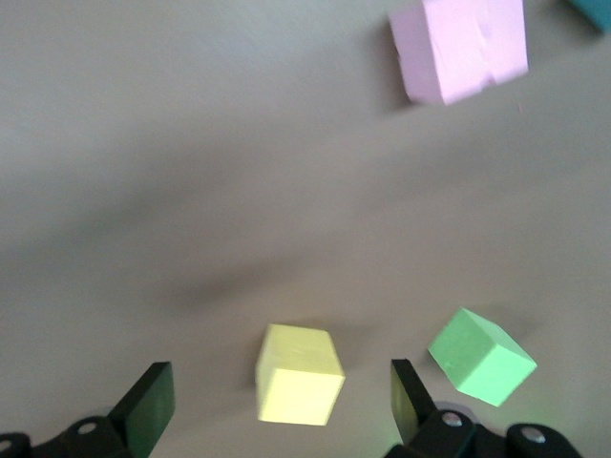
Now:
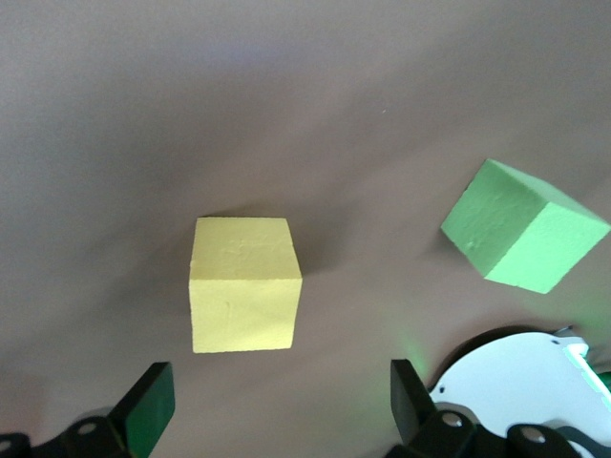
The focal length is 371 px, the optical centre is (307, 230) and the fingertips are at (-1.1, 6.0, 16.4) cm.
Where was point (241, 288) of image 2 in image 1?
[304, 378]
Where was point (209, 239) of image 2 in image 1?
[282, 341]
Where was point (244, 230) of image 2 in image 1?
[304, 337]
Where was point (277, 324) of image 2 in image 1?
[319, 406]
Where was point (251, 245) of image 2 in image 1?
[309, 348]
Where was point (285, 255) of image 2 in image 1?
[331, 358]
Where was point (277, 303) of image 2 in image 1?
[323, 391]
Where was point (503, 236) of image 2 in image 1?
[469, 362]
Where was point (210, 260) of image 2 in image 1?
[283, 356]
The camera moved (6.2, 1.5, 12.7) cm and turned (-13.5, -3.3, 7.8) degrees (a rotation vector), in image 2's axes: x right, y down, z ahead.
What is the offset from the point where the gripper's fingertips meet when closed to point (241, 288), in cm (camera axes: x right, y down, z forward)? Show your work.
In image 1: (304, 378)
Lens distortion: small
Corrected for the turn = (304, 378) rotated by (13.5, 3.3, -7.8) degrees = (338, 282)
Parallax in x = 338 − 241 = 97 px
Pixels from centre = 338 − 307 = 31 px
Depth = (focal length × move right − pixels from centre × move ahead) / parallax = (371 × 6.2 − 31 × 12.7) / 97 = (2300.2 − 393.7) / 97 = 1906.5 / 97 = 19.7 cm
Right of the camera = (x − centre x) × depth / focal length = (241 − 307) × 19.7 / 371 = -3.5 cm
Down from the camera = (y − centre y) × depth / focal length = (288 − 230) × 19.7 / 371 = 3.1 cm
Offset = (right, down, depth) − fingertips = (-3.5, 3.1, 19.7) − (-1.1, 6.0, 16.4) = (-2.4, -2.9, 3.3) cm
If I closed now, would that point be between the fingertips? no
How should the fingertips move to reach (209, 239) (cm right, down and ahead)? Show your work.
In image 1: (282, 341)
Lens distortion: small
Corrected for the turn = (282, 341) rotated by (13.5, 3.3, -7.8) degrees = (313, 251)
Parallax in x = 313 − 209 = 104 px
Pixels from centre = 313 − 307 = 6 px
Depth = (focal length × move right − pixels from centre × move ahead) / parallax = (371 × 6.2 − 6 × 12.7) / 104 = (2300.2 − 76.2) / 104 = 2224 / 104 = 21.4 cm
Right of the camera = (x − centre x) × depth / focal length = (209 − 307) × 21.4 / 371 = -5.7 cm
Down from the camera = (y − centre y) × depth / focal length = (239 − 230) × 21.4 / 371 = 0.5 cm
Offset = (right, down, depth) − fingertips = (-5.7, 0.5, 21.4) − (-1.1, 6.0, 16.4) = (-4.6, -5.5, 5.0) cm
If I closed now, would that point be between the fingertips? no
